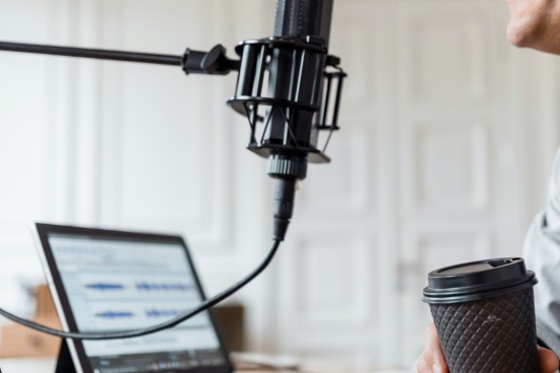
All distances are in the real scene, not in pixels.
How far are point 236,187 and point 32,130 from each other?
902mm

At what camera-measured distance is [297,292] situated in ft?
11.5

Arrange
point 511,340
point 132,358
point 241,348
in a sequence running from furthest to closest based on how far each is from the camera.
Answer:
point 241,348
point 132,358
point 511,340

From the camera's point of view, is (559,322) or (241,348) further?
(241,348)

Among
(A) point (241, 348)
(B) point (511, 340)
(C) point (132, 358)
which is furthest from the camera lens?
(A) point (241, 348)

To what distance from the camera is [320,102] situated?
2.56 feet

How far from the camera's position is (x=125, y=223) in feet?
11.7

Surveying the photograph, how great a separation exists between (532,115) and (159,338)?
2.69 m

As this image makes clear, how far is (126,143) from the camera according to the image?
3592mm

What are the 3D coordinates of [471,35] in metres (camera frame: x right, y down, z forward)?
(0.80, -0.63, 3.60)

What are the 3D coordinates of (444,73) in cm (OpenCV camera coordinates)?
(69, -47, 361)

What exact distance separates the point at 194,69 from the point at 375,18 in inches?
117

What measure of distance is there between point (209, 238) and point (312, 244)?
1.40ft

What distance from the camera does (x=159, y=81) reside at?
11.9 feet

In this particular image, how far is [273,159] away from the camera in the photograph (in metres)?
0.77

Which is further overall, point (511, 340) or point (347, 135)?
point (347, 135)

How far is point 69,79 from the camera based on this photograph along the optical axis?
11.8ft

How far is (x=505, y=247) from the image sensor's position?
3523 mm

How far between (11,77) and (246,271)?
4.27ft

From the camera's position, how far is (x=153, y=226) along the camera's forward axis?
3553 mm

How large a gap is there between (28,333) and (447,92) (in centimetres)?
193

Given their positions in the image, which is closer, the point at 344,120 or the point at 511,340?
the point at 511,340

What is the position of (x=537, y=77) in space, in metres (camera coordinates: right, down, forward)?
(1.06, -0.45, 3.55)
